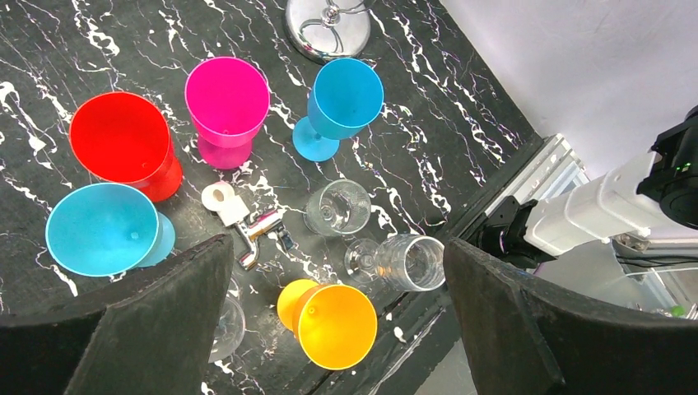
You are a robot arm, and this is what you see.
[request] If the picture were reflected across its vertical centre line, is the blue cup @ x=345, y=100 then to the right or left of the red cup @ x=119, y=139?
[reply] left
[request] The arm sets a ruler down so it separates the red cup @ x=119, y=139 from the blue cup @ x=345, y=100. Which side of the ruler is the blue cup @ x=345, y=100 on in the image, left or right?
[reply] right
